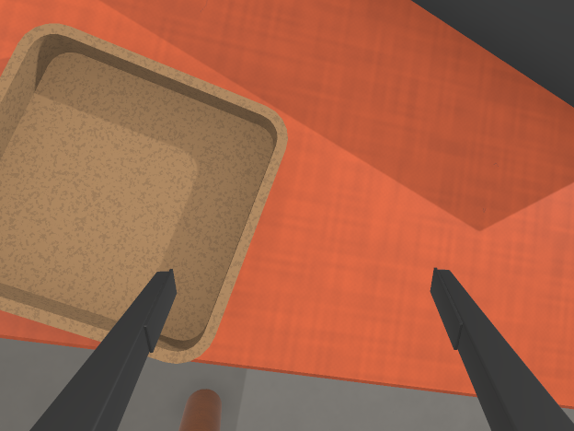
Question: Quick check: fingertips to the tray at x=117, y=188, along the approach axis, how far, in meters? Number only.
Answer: 0.055

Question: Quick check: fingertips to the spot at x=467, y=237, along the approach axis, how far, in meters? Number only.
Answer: 0.070

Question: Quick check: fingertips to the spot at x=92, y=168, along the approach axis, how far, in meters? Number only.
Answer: 0.058

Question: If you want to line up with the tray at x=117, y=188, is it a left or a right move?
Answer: left

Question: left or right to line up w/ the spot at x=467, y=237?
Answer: right

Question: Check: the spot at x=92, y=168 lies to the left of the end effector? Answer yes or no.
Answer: yes

